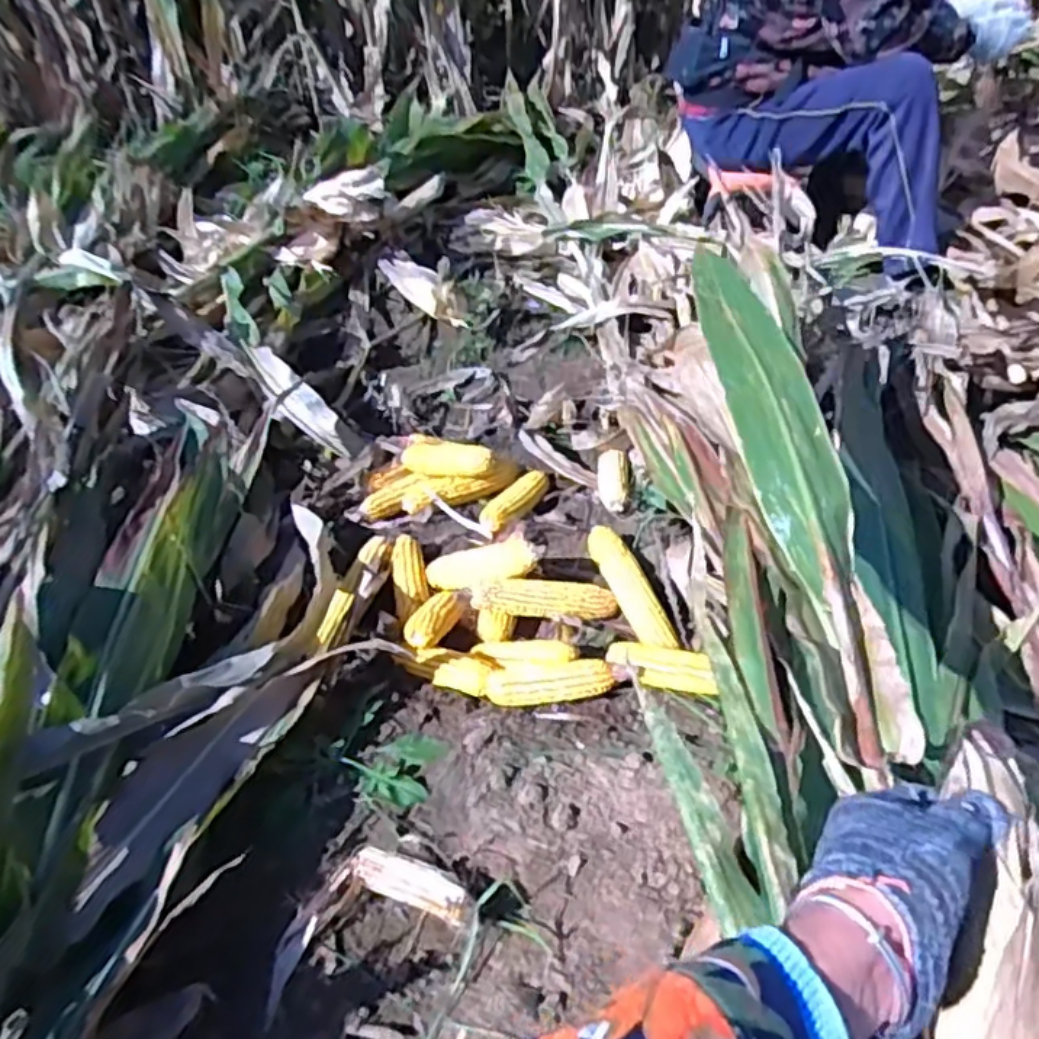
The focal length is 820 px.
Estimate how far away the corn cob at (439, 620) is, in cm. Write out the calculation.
Edges: (459, 593), (409, 646)
Real size ≈ 10.0 cm
Apparent size = √((459 − 409)² + (646 − 593)²) = 73 px
Distance from the camera = focal length × real size / apparent size = 820 × 10.0 / 73 = 112.3 cm
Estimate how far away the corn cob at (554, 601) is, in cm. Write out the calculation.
Edges: (471, 594), (618, 605)
Real size ≈ 20.2 cm
Apparent size = √((618 − 471)² + (605 − 594)²) = 147 px
Distance from the camera = focal length × real size / apparent size = 820 × 20.2 / 147 = 112.7 cm
